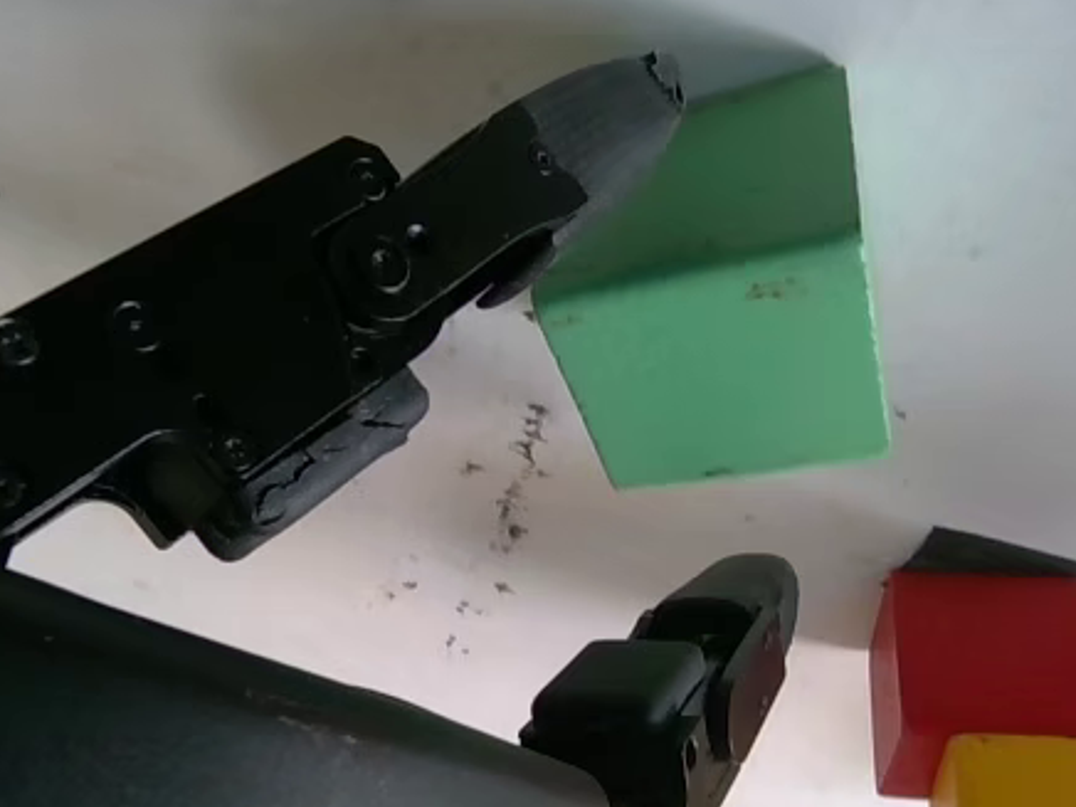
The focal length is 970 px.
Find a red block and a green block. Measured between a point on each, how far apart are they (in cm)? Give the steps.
Red block: at (978, 655), depth ≈ 24.0 cm
Green block: at (709, 326), depth ≈ 14.1 cm
Gap across the image ≈ 10.4 cm
Depth gap = 24.0 - 14.1 = 9.9 cm
Total distance = √(gap across the image² + depth gap²) = √(10.4² + 9.9²) = 14.4 cm
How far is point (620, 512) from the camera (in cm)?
26.4
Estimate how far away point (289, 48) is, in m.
0.171
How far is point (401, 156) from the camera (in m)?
0.185
